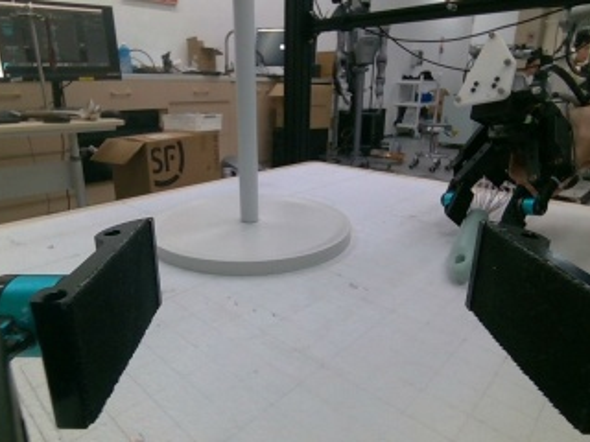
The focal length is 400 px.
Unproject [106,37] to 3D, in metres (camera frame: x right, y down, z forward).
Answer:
(-0.924, -0.897, 1.899)

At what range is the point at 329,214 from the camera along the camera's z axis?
1.492 ft

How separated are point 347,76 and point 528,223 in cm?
310.8

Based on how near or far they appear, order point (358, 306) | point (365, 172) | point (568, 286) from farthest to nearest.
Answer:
point (365, 172) > point (358, 306) > point (568, 286)

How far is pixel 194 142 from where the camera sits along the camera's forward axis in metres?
2.067

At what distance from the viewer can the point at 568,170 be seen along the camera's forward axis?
13.82 inches

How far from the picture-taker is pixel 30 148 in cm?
206.0

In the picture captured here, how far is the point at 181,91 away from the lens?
2.618 m

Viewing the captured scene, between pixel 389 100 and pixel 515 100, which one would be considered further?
pixel 389 100

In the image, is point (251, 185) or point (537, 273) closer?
point (537, 273)

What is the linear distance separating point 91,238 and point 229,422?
0.296 meters

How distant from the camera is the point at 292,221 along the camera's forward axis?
0.428 meters

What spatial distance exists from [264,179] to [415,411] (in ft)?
1.789

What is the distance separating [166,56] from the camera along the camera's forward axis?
10.210 feet

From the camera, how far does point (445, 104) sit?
12.980ft

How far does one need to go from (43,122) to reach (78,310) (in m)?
1.871

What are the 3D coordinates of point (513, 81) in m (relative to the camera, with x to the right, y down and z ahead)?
(0.185, -0.119, 0.348)

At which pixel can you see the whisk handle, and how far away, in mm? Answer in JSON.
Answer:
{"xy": [463, 253], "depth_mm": 366}
